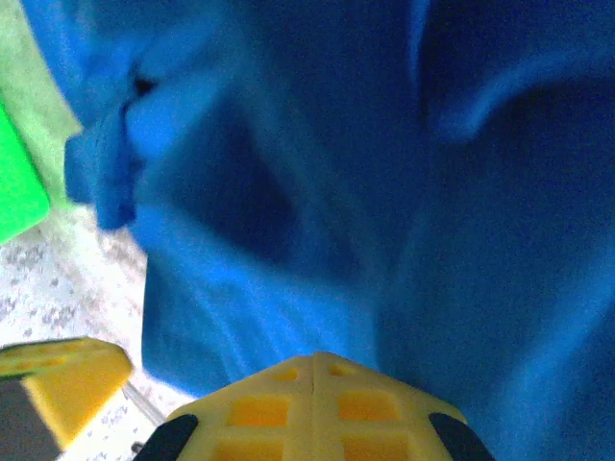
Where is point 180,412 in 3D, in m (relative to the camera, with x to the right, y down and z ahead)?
(-0.023, 0.032, 0.066)

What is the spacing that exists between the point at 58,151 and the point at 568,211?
0.350 m

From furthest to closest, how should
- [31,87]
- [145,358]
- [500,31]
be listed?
[31,87]
[145,358]
[500,31]

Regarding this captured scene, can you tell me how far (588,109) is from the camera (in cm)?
6.1

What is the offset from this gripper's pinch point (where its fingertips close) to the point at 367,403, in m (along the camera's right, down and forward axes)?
(0.010, -0.002, -0.021)

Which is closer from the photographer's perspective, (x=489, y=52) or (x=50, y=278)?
(x=489, y=52)

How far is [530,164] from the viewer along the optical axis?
69 mm

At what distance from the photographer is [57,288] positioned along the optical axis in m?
0.626

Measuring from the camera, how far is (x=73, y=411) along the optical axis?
15.8 centimetres

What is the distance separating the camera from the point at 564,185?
0.067 m

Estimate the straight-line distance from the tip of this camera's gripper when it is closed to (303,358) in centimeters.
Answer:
0.8

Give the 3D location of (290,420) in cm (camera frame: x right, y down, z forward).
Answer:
(-0.3, 3.2, 6.3)

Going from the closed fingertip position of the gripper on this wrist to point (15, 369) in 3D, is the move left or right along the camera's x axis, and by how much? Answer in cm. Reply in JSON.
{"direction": "left", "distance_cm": 12.9}

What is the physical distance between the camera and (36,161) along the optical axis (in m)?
0.378

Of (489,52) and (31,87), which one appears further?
(31,87)

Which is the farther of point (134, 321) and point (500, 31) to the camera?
point (134, 321)

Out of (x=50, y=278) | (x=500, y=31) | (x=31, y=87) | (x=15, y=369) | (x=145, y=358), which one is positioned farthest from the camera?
(x=50, y=278)

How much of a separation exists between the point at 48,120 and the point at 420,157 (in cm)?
30.9

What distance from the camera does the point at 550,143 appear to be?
66 mm

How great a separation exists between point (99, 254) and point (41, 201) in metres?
0.111

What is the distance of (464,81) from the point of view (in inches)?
2.81

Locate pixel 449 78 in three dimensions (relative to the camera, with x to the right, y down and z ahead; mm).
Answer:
(28, -30, 74)

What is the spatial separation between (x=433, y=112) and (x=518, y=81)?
1.8 centimetres

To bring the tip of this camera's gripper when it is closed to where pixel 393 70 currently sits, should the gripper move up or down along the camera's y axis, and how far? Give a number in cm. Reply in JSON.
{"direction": "up", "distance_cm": 7.0}

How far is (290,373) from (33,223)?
44.4cm

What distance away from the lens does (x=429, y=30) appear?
72 mm

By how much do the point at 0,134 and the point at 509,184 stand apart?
0.449 m
